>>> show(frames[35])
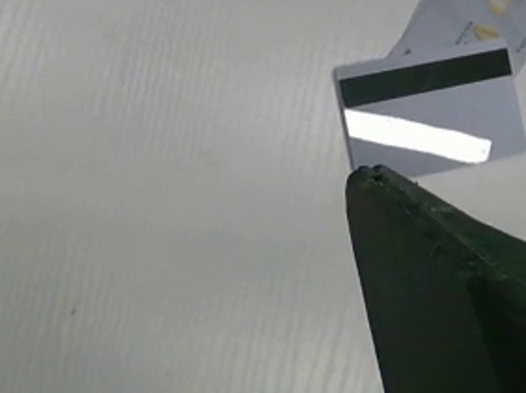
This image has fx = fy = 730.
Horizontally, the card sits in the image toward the right.
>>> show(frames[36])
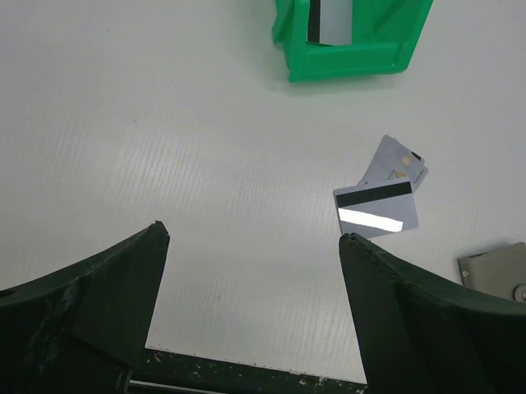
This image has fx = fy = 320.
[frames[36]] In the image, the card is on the right.
